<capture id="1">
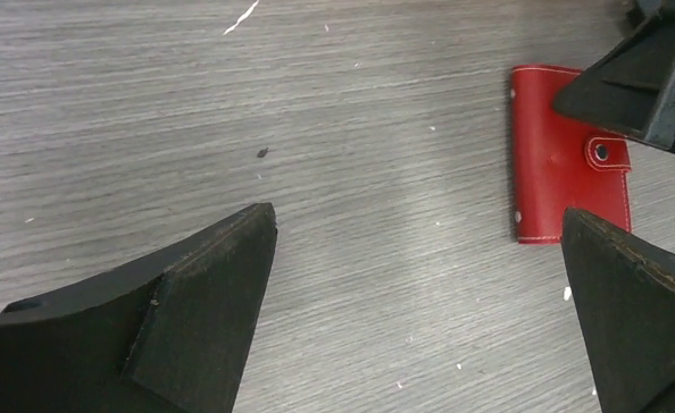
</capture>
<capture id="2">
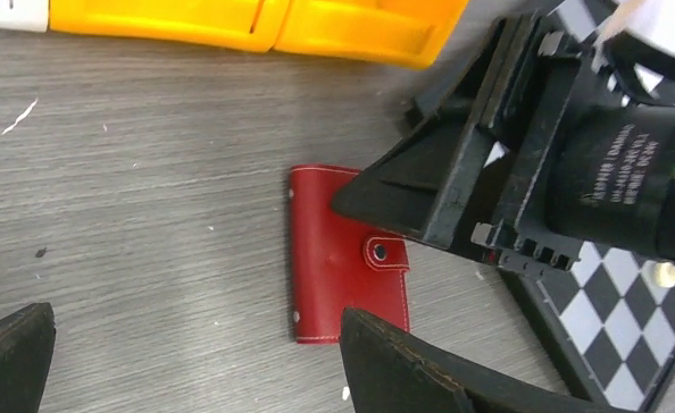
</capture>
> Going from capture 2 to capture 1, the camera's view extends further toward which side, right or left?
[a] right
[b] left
b
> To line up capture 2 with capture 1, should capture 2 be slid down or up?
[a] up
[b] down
a
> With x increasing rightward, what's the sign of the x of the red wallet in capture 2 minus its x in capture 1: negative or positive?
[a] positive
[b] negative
b
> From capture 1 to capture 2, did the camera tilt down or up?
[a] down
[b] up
b
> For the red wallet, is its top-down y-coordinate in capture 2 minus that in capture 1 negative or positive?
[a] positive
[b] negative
a
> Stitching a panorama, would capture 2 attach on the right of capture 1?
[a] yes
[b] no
a
